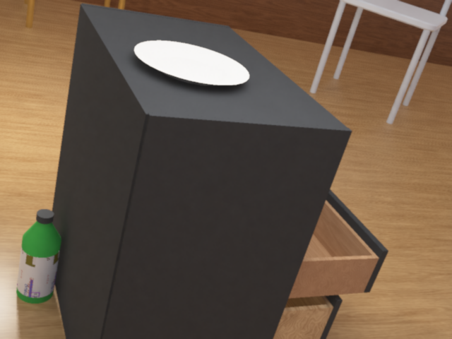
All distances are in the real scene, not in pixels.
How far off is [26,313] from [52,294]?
0.068 meters

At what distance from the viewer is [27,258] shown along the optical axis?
1.065m

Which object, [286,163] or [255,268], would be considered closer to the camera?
[286,163]

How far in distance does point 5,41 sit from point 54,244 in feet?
4.976

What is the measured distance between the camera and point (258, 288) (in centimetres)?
89.6

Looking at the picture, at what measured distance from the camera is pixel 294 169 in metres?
0.799

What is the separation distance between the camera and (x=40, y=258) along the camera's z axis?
1.063 m

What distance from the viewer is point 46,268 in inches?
42.49

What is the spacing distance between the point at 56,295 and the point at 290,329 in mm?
464

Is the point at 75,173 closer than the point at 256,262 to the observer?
No

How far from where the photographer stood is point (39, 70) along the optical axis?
214.6cm

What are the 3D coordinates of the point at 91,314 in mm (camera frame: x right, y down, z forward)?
(-203, 219, 885)

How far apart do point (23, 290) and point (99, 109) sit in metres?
0.427

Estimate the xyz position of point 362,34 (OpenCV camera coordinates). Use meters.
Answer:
(0.877, -0.868, 3.761)

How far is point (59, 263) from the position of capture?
1.131 m

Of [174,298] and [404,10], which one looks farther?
[404,10]

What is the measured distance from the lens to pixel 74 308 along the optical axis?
0.996 meters
